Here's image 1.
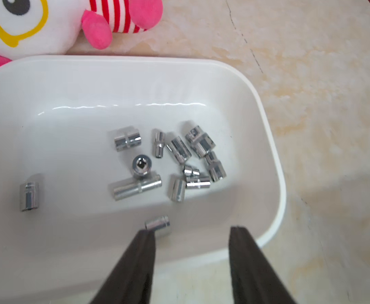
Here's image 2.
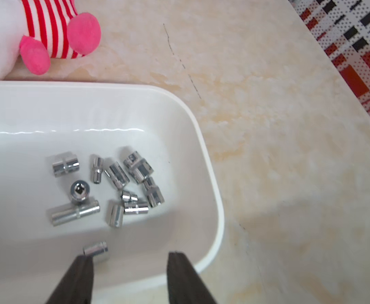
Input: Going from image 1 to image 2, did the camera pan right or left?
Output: Right.
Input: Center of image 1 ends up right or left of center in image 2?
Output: Left.
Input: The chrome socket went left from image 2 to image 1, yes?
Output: No.
